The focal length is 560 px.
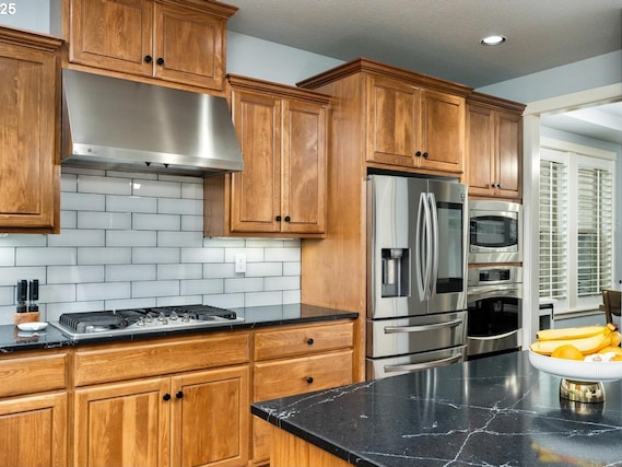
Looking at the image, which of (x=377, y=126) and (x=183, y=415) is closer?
(x=183, y=415)

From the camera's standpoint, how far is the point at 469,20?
339 centimetres

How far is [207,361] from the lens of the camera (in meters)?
2.83

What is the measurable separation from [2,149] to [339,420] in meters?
2.03

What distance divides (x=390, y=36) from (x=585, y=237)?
3886 mm

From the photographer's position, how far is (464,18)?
336 centimetres

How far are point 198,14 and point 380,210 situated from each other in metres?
1.52

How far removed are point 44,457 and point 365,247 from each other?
197cm

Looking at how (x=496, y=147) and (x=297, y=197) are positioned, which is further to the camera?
(x=496, y=147)

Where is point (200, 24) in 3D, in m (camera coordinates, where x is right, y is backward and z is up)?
(-0.61, -3.13, 1.16)

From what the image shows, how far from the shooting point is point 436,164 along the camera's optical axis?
150 inches

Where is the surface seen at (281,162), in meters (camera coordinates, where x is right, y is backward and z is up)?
(-0.18, -3.45, 0.44)

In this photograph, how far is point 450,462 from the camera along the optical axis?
1170 mm

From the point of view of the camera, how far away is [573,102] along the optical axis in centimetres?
412

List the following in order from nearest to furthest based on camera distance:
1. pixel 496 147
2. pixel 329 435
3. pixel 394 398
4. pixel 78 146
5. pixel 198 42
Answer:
pixel 329 435
pixel 394 398
pixel 78 146
pixel 198 42
pixel 496 147

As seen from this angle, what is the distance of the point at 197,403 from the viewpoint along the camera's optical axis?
2799 mm

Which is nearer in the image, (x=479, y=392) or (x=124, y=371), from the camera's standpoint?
(x=479, y=392)

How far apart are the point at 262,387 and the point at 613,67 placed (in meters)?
3.22

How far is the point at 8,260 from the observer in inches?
112

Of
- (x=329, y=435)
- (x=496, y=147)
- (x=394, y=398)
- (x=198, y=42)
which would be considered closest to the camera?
(x=329, y=435)

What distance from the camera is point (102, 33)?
2.82 m

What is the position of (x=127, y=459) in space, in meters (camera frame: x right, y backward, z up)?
(-0.84, -2.59, -1.04)

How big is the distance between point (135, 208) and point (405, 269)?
166 cm
